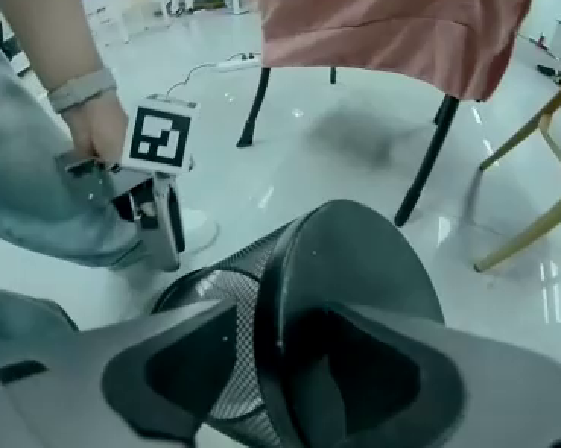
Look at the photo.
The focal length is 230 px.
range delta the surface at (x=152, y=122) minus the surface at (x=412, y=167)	-16.1 in
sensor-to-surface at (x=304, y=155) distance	25.3 in
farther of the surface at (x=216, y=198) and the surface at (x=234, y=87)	the surface at (x=234, y=87)
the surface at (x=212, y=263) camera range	18.8 in
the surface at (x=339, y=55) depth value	14.6 in
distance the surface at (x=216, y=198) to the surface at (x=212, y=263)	6.9 in
